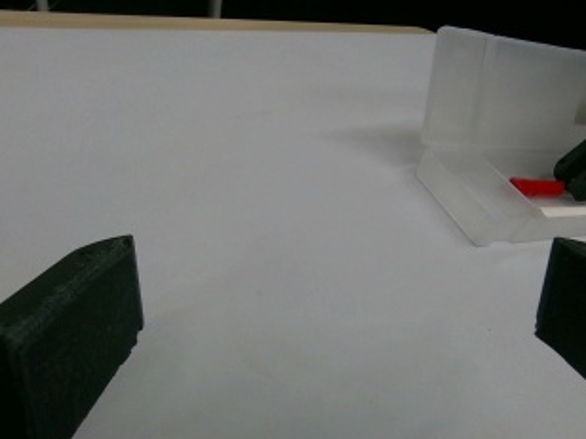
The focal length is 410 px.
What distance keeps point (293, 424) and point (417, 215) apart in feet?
0.489

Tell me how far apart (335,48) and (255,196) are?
0.312 m

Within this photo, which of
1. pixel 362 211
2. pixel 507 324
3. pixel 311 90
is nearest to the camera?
pixel 507 324

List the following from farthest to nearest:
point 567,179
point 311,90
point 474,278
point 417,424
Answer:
point 311,90 → point 567,179 → point 474,278 → point 417,424

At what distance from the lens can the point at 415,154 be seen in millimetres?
303

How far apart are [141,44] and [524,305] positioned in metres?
0.349

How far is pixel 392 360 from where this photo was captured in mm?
161

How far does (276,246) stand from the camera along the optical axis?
0.198 meters

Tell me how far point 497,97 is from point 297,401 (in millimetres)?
242

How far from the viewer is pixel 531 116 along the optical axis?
11.60 inches

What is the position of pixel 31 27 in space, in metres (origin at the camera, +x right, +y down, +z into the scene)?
(-0.213, -0.156, 0.337)

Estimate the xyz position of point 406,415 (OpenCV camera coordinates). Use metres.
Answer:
(0.040, 0.070, 0.145)

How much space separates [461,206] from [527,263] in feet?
0.159

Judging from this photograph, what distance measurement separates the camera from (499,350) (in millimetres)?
176

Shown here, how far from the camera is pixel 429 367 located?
6.37 inches

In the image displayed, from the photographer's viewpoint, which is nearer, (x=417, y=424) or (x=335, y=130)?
(x=417, y=424)

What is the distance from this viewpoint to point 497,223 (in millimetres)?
228

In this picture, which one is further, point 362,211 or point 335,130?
point 335,130

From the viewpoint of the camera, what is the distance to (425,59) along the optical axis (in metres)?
0.514

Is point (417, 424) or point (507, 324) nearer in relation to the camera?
point (417, 424)

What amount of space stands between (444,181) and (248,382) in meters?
0.178

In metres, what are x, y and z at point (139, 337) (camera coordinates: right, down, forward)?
(-0.054, 0.042, 0.147)

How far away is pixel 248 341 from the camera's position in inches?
6.10
